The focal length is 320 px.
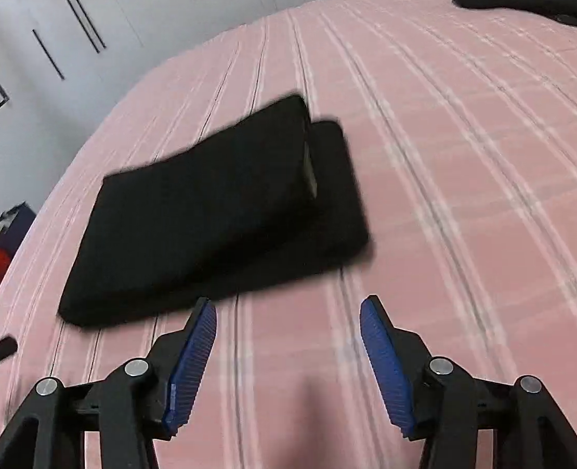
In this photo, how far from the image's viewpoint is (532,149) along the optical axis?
254 mm

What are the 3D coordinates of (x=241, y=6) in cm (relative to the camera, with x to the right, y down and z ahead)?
(-25.9, -122.0, 138.5)

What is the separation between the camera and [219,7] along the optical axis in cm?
137.4

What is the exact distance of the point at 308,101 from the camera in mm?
451

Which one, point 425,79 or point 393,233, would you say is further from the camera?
point 425,79

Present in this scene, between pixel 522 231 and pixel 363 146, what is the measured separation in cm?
19.3

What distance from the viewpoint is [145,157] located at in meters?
0.54

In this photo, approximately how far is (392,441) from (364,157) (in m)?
0.27

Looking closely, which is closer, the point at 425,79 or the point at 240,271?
the point at 240,271

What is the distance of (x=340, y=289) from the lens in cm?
24.1

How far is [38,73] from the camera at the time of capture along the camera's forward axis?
1439 mm

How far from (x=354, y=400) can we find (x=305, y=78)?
0.50 metres

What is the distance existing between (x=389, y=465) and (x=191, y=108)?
67.5cm

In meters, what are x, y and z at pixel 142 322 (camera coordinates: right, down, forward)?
(-0.146, 0.088, 0.287)

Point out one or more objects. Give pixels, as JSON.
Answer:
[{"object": "pants", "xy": [212, 218]}]

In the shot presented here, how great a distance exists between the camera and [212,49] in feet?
3.23

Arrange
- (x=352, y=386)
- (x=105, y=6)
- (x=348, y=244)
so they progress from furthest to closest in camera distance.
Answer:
(x=105, y=6) > (x=348, y=244) > (x=352, y=386)

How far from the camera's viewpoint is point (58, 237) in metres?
0.48
